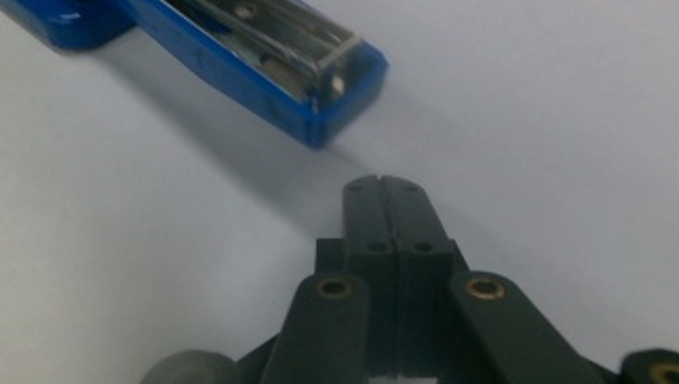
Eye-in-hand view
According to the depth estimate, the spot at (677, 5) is 17.8 cm from the camera.
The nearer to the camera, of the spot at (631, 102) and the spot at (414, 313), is the spot at (414, 313).
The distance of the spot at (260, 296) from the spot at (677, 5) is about 19.4 cm.
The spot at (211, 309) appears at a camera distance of 10.4 cm.
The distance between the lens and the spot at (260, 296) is 10.7 cm.
